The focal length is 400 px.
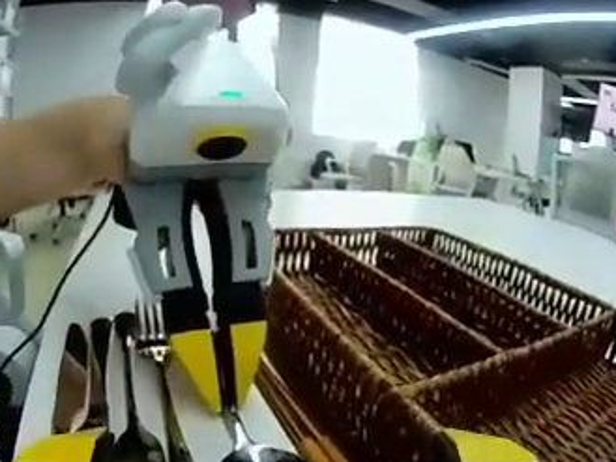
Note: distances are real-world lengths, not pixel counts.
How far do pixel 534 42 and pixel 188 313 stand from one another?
5974 millimetres

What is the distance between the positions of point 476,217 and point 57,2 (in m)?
4.89

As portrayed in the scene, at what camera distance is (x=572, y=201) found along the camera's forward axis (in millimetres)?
1885

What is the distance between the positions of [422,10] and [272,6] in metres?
1.87

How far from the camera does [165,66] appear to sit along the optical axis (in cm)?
15.1

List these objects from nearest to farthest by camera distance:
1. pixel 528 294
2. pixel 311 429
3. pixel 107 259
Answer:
pixel 311 429
pixel 528 294
pixel 107 259

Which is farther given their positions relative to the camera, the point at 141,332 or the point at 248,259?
the point at 141,332

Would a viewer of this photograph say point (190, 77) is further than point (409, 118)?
No

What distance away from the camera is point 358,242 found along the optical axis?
1.414ft

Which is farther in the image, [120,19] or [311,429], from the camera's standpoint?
[120,19]

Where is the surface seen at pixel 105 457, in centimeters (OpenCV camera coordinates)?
(-5.5, 6.2, 8.6)

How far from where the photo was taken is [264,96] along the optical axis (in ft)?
0.53

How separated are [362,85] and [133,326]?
5319 mm

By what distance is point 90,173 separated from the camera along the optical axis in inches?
9.08

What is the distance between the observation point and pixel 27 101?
3438mm

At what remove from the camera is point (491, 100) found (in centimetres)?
578.8

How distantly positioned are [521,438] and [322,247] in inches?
9.87

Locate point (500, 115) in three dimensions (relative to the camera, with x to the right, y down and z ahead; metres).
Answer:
(3.231, -1.978, 5.880)

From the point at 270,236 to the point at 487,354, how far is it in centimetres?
14.0

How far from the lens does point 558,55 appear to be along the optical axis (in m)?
4.48

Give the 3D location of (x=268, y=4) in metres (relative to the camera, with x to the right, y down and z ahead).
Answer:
(-0.416, -2.849, 4.371)

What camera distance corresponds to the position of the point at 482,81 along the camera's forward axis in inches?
223.42

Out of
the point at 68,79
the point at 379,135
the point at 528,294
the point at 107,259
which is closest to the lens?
the point at 528,294
